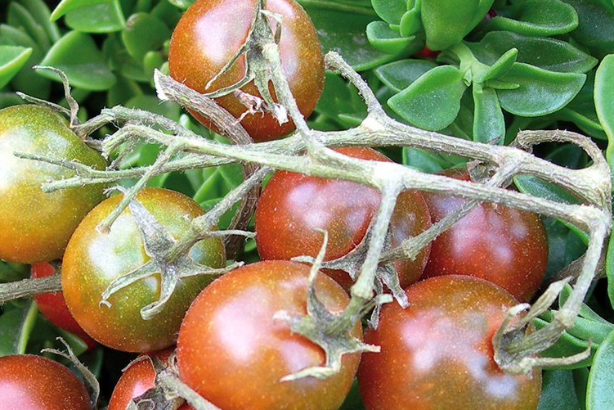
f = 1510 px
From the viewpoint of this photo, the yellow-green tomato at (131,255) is 23.6 cm away.
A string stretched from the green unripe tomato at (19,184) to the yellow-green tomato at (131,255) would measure 2.8 cm.
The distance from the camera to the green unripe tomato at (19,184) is 25.0 cm.
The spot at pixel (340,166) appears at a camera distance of 22.0 cm.
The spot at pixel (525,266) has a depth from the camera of 25.2 cm.
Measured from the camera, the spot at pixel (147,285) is 23.6 cm away.
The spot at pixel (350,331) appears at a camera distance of 21.7 cm.
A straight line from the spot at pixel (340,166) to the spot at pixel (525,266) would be 4.8 cm long.
